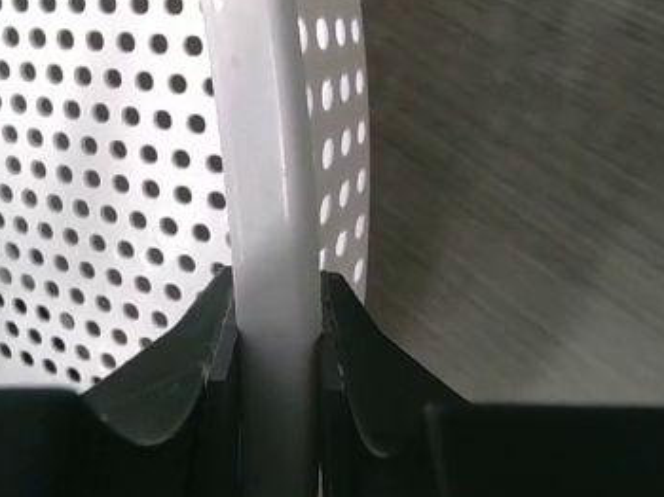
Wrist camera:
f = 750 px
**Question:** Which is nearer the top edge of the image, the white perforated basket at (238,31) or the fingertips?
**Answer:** the white perforated basket at (238,31)

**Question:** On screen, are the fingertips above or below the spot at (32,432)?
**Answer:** above

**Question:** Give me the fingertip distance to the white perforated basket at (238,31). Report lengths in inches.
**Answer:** 2.6 inches

